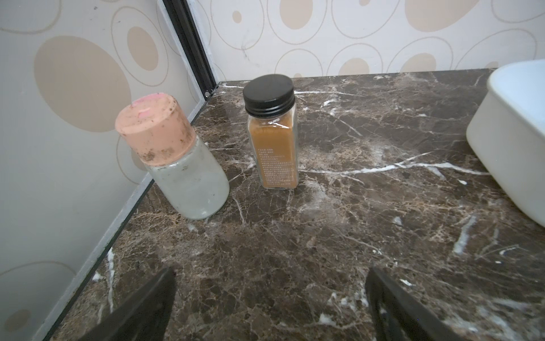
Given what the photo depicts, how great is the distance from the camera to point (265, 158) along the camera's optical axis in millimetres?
183

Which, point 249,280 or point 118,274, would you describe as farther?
point 118,274

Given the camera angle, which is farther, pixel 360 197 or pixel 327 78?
pixel 327 78

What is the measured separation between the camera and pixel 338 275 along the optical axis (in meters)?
0.16

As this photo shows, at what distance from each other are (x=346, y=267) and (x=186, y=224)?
16.7cm

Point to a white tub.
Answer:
(501, 147)

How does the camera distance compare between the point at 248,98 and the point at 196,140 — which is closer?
the point at 248,98

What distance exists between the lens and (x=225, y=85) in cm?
40.0

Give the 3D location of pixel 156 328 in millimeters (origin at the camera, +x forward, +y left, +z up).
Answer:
(81, 49, -63)

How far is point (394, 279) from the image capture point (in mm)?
152

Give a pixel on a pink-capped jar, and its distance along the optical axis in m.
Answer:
[182, 165], 0.162 m

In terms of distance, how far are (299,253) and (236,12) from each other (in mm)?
401

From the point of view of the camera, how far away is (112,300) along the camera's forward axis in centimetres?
17.4

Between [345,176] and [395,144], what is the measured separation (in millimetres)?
80

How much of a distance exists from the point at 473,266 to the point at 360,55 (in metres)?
0.35

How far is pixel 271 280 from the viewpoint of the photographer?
6.49 inches

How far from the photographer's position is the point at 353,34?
34.3 centimetres

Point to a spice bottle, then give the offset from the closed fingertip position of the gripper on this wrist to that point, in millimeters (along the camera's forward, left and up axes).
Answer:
(274, 147), offset (76, -4, 69)

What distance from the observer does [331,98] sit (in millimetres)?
314

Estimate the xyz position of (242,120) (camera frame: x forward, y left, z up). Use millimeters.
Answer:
(317, 47, 77)
